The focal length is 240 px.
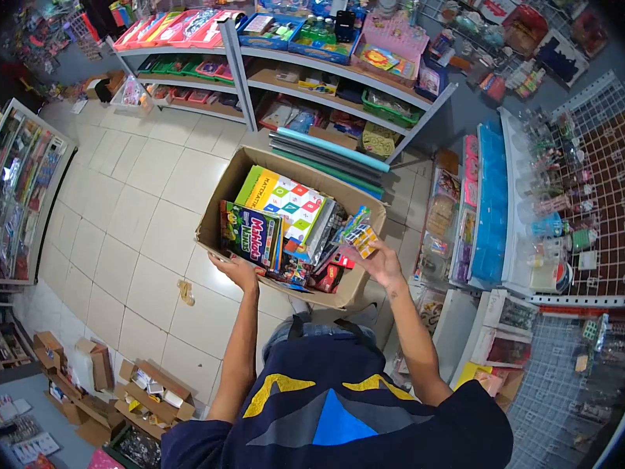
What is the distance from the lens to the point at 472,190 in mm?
1050

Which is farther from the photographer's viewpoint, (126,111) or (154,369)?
(126,111)

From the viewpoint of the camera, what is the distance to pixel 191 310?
1.275 metres

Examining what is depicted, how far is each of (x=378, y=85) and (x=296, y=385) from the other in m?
1.018

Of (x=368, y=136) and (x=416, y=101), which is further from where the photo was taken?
(x=368, y=136)

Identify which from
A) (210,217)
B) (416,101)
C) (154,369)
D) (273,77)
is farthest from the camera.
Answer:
(154,369)

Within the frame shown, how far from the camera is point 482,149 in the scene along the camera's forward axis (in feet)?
3.154

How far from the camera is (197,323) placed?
1277 millimetres

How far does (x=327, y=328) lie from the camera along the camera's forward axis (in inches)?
22.74

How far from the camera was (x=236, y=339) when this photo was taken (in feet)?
1.407

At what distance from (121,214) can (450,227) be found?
2185mm

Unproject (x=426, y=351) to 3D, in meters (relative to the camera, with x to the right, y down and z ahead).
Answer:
(0.228, 0.230, 0.400)

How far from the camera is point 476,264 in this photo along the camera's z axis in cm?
84.0

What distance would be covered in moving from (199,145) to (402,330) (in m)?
1.595

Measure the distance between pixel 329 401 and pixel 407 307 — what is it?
0.888 ft

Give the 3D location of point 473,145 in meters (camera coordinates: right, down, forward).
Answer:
(0.900, -0.499, 1.058)

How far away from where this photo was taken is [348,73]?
804mm

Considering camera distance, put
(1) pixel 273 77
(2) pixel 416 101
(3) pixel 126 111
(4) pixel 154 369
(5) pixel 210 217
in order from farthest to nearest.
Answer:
(3) pixel 126 111
(4) pixel 154 369
(1) pixel 273 77
(2) pixel 416 101
(5) pixel 210 217

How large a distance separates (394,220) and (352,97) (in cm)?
81.4

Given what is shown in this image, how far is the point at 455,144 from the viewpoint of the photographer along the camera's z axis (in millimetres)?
1307

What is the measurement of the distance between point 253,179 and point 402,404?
2.205 feet

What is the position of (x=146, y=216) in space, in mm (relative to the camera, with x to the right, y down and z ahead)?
(-1104, -128, 1321)

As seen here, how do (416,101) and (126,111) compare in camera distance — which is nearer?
(416,101)
